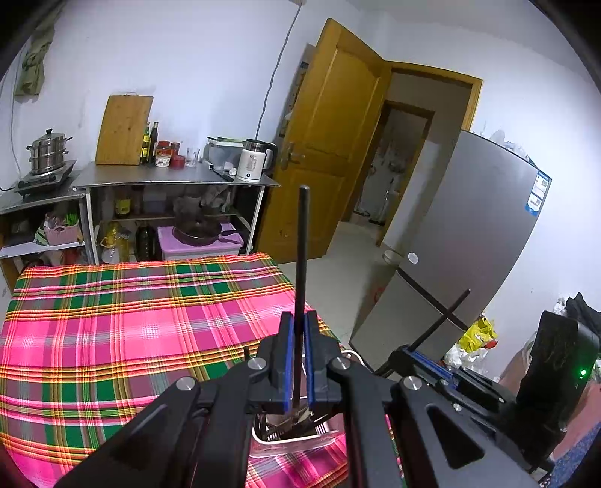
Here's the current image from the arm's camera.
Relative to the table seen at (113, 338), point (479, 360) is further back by 0.5 metres.
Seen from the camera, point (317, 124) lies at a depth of 1.4 metres.
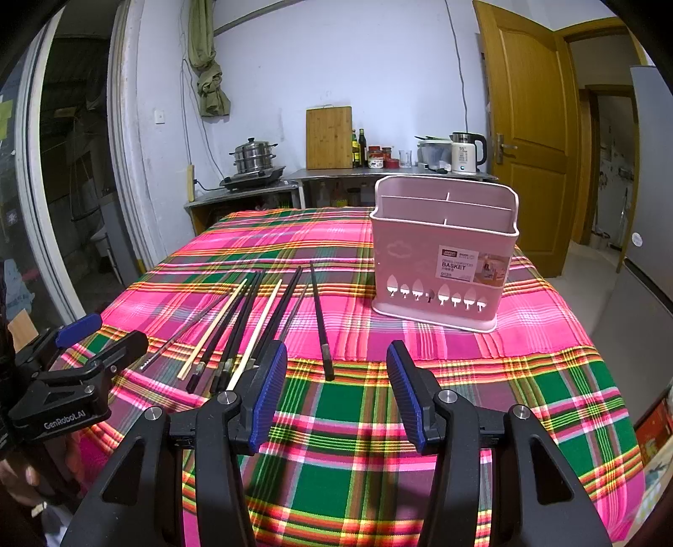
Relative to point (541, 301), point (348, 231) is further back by 0.3 metres.
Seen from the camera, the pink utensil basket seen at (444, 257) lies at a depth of 0.2 metres.
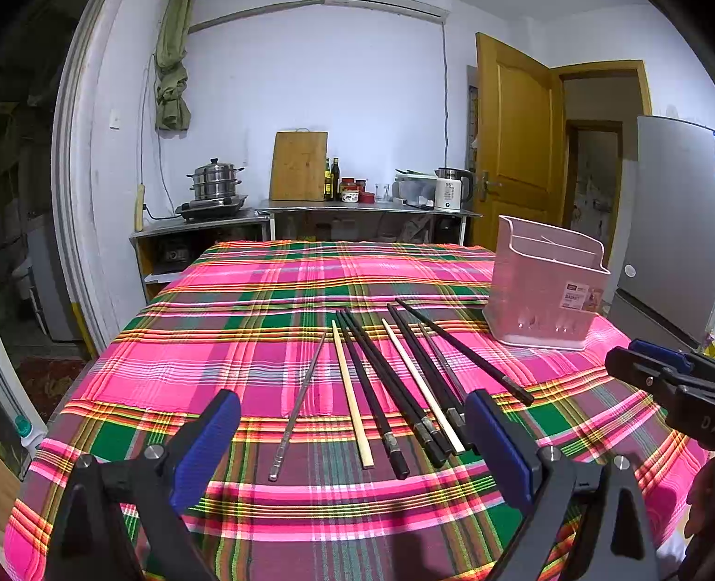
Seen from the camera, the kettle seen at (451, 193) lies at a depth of 1.4 metres.
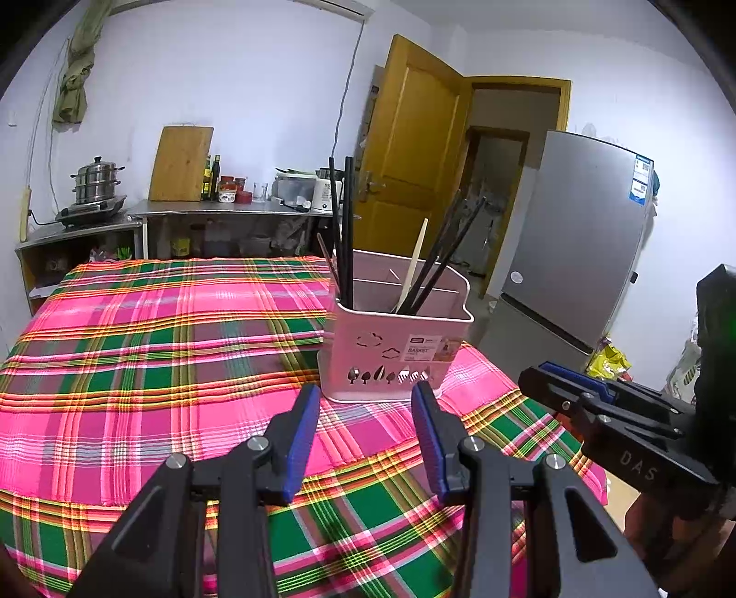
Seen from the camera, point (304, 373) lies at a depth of 0.3 metres.
